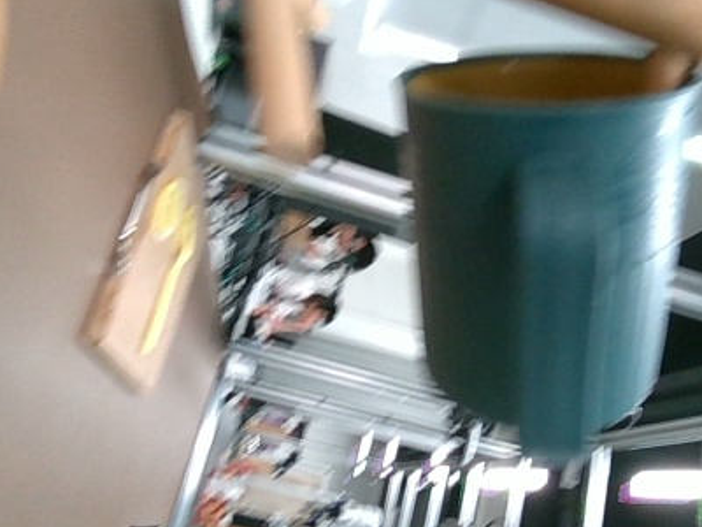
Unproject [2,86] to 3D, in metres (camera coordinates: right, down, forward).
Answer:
(-0.172, -0.087, 0.356)

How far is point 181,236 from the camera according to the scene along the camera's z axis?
31.77 inches

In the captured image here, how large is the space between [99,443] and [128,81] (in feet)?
1.404

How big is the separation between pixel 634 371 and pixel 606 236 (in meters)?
0.047

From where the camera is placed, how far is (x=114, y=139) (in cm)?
54.5

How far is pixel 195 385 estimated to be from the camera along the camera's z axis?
1.531 meters

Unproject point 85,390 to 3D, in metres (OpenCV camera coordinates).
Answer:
(-0.248, 0.120, 0.657)

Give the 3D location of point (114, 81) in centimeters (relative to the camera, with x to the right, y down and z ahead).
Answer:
(-16.9, -13.1, 51.0)

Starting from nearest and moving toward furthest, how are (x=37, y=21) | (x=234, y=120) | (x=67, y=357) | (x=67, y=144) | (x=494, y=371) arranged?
(x=494, y=371) < (x=37, y=21) < (x=67, y=144) < (x=67, y=357) < (x=234, y=120)

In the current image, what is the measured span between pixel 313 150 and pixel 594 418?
0.114 meters

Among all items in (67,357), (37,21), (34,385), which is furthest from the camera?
(67,357)

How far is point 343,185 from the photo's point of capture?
81.9cm

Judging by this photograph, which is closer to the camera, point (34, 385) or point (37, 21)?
point (37, 21)

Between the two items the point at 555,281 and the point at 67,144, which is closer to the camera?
the point at 555,281

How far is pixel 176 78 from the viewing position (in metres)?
0.665

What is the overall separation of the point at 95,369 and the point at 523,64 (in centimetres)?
58.6

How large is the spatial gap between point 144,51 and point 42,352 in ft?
0.794

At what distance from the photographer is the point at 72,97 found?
44.4 centimetres

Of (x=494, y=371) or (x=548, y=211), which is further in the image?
(x=494, y=371)

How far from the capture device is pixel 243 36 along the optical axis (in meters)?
0.789

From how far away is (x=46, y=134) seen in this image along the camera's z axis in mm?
421

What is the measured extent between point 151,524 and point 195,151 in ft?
3.201

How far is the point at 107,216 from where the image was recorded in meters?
0.583
